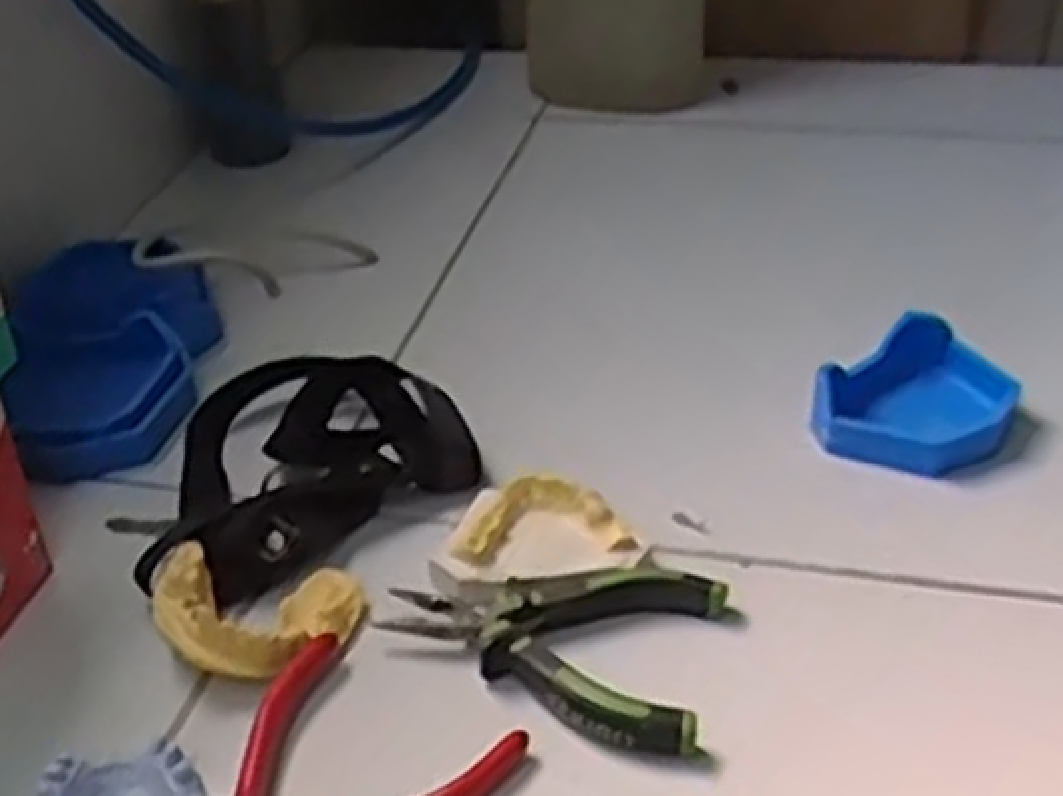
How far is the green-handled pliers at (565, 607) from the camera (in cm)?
47.0
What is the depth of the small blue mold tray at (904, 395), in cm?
56.0
